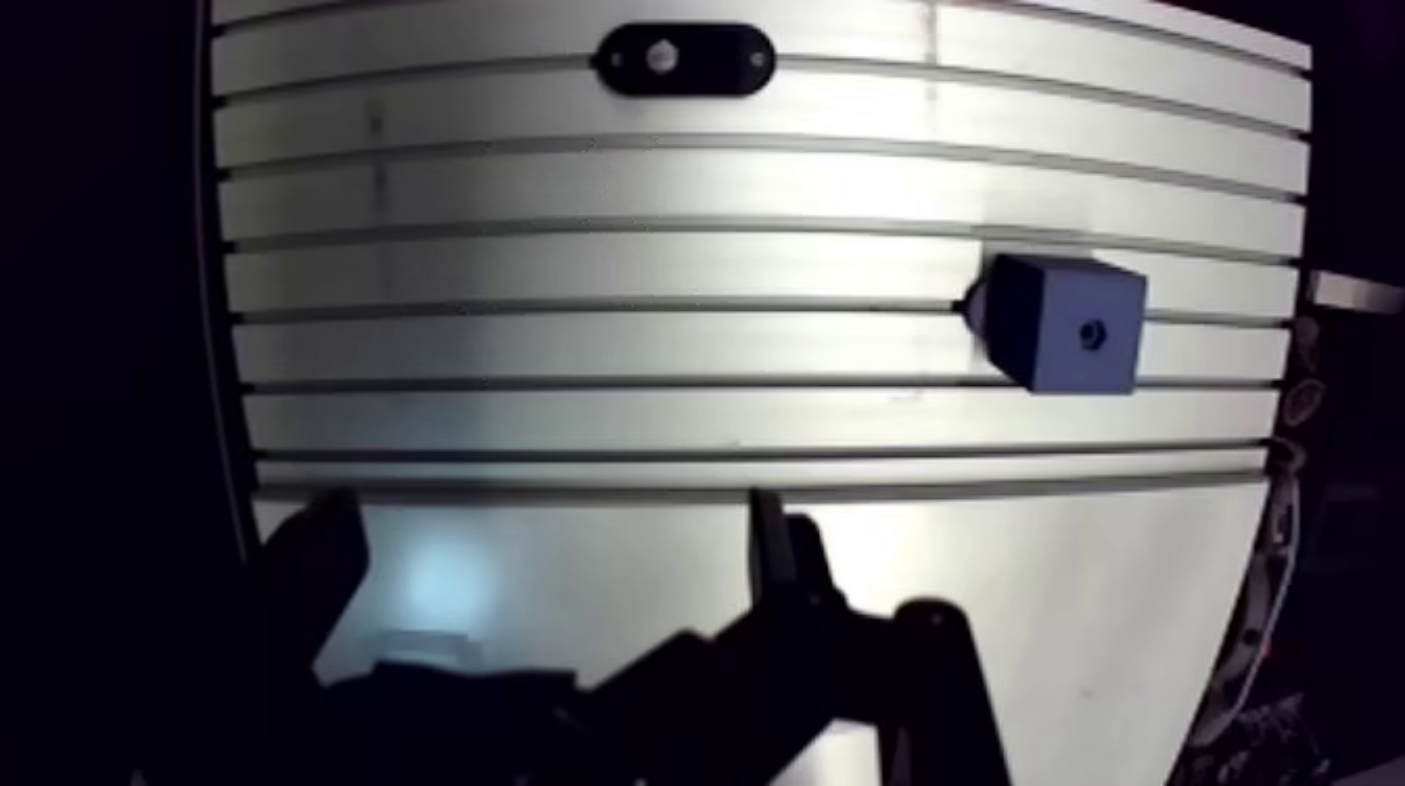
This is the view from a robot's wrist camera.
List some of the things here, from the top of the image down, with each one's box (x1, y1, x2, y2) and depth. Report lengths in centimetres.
- black oval plate: [592, 23, 776, 96], 43.3 cm
- blue block: [968, 255, 1146, 395], 42.8 cm

